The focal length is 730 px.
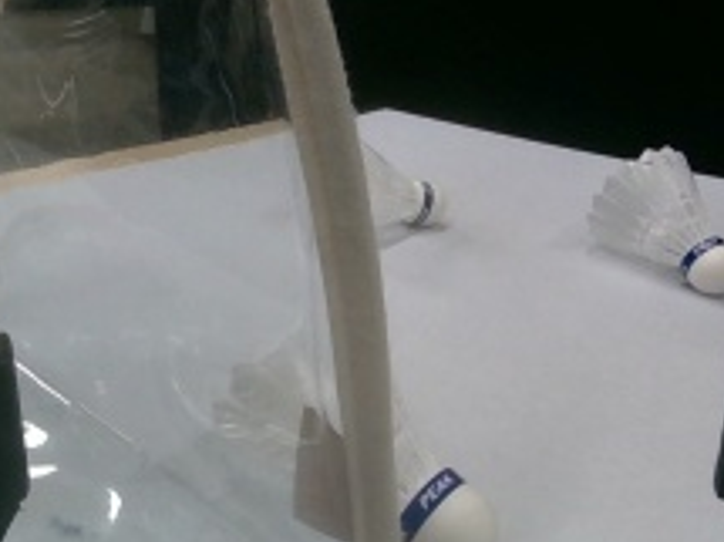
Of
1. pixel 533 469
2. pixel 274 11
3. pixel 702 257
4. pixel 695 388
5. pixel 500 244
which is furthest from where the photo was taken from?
pixel 500 244

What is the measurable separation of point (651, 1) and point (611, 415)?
2.119 ft

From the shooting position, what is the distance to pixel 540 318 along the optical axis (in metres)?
0.355

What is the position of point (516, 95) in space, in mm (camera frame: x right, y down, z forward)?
(186, -212, 924)

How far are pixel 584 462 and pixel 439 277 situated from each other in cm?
15.1

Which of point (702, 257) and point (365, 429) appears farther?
point (702, 257)

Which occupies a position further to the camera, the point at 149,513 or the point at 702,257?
the point at 702,257

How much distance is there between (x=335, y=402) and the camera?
0.492 ft

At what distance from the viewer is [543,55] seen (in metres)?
0.892

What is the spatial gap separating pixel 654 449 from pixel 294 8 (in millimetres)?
214

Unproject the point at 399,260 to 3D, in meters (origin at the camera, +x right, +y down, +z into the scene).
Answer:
(0.019, -0.005, 0.404)

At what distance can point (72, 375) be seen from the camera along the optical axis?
0.876 ft

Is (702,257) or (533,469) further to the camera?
(702,257)

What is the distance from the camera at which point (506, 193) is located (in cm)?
52.5

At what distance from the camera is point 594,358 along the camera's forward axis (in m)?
0.323

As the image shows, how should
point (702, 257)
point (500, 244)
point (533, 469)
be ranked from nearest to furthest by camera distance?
point (533, 469), point (702, 257), point (500, 244)

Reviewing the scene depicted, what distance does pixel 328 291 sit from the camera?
5.43 inches

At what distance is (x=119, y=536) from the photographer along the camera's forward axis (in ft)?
0.653

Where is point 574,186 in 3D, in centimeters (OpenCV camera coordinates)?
(15.2, -6.0, 55.2)

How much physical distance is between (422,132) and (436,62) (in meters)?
0.360

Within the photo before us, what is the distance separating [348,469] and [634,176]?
1.017 ft

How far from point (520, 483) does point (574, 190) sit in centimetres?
34.6

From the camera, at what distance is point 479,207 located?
49.7cm
